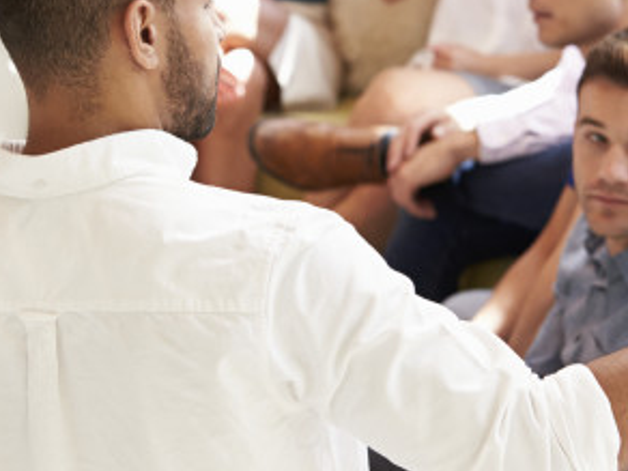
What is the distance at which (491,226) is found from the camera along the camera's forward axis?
12.4ft

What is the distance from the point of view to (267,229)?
1581 millimetres

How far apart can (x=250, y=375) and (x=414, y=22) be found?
9.12 ft

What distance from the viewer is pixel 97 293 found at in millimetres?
1601

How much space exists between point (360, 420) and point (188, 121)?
0.28 metres

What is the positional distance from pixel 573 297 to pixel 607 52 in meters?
0.35

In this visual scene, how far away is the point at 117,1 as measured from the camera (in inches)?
63.0

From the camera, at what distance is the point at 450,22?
162 inches

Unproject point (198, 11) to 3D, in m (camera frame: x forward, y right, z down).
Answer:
(1.63, -0.09, -0.18)

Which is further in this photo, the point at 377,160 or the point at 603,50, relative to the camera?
the point at 377,160

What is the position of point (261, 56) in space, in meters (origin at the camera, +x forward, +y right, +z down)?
(4.26, -0.11, -0.37)

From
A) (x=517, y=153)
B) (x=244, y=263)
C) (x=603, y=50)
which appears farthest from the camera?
(x=517, y=153)

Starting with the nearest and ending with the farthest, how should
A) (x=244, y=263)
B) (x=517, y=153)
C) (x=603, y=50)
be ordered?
(x=244, y=263) < (x=603, y=50) < (x=517, y=153)

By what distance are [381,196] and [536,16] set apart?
669 mm

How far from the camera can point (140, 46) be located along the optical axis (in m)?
1.61

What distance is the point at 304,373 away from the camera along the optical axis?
159cm

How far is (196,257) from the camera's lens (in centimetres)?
158

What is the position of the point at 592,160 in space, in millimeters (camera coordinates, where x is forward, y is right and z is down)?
(2645, 353, -96)

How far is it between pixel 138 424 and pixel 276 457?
11cm

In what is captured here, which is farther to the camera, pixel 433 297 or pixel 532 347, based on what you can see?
pixel 433 297

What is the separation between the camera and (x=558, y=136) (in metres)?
3.70

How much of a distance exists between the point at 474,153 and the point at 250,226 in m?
2.18
